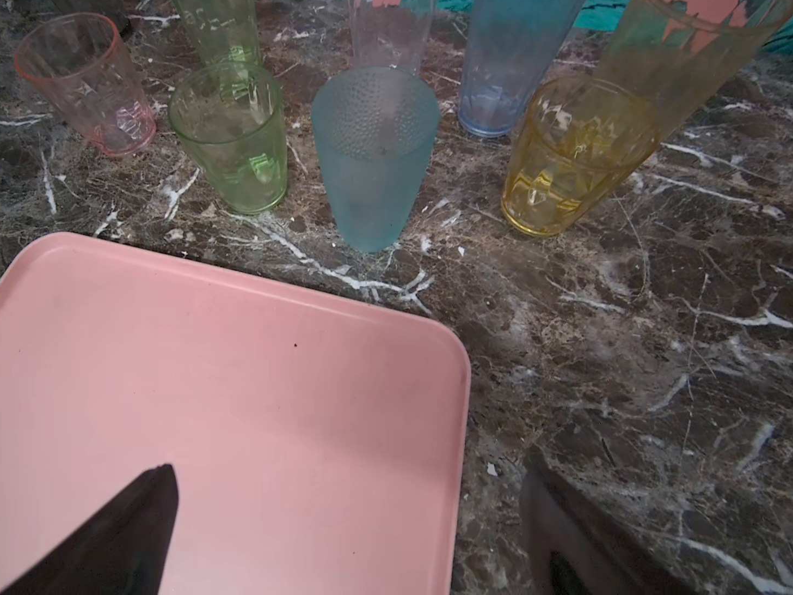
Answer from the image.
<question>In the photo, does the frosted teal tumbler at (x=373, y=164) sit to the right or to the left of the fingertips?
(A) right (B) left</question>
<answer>A</answer>
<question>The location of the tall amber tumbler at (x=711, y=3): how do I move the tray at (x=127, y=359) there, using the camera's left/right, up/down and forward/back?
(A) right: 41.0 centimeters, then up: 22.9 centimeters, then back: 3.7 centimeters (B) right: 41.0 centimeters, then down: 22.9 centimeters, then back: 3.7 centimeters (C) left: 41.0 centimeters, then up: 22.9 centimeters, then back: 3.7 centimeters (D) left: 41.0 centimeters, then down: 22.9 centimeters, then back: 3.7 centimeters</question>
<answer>A</answer>
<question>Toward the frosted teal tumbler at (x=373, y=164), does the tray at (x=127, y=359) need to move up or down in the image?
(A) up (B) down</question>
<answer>A</answer>
